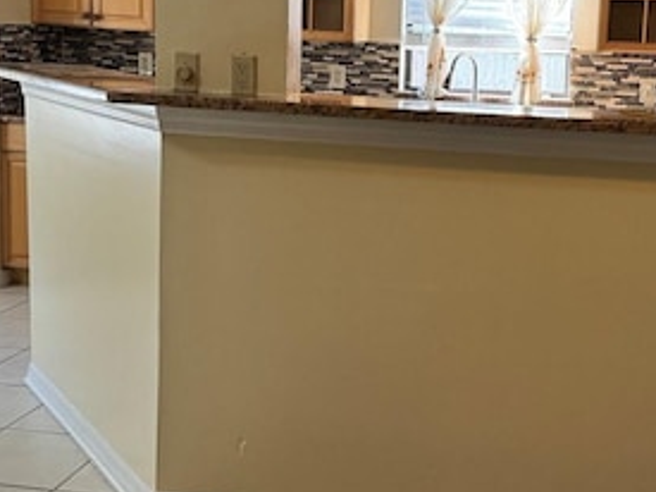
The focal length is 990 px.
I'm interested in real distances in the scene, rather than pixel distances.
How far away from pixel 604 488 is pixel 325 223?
1.02 meters

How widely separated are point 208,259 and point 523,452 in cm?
100

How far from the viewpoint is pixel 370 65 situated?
5.24m

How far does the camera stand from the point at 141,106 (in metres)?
2.73

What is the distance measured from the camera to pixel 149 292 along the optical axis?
2.93 metres

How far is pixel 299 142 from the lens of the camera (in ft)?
8.66

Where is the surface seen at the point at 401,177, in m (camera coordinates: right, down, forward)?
(0.20, -0.18, 2.59)

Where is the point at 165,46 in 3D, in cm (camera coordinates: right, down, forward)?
(-46, -57, 286)

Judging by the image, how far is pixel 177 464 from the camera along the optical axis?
2.93m

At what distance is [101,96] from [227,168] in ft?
1.49

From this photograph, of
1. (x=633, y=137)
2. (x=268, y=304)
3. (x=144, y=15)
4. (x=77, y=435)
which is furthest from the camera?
(x=144, y=15)

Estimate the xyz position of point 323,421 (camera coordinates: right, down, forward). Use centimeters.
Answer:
(-1, 48, 278)

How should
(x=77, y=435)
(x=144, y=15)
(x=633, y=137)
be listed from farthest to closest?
(x=144, y=15) > (x=77, y=435) > (x=633, y=137)

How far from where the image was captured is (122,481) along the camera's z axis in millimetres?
3144

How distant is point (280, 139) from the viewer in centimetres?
265

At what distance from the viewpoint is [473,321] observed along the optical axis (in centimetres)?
261

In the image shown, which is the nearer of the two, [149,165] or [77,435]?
[149,165]

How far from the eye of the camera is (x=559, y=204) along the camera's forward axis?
2481 millimetres

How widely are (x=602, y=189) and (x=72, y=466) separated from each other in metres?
1.94

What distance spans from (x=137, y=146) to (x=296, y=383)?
2.69ft

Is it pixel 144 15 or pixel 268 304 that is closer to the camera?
pixel 268 304

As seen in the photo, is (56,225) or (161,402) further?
(56,225)

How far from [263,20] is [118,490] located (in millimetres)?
1487
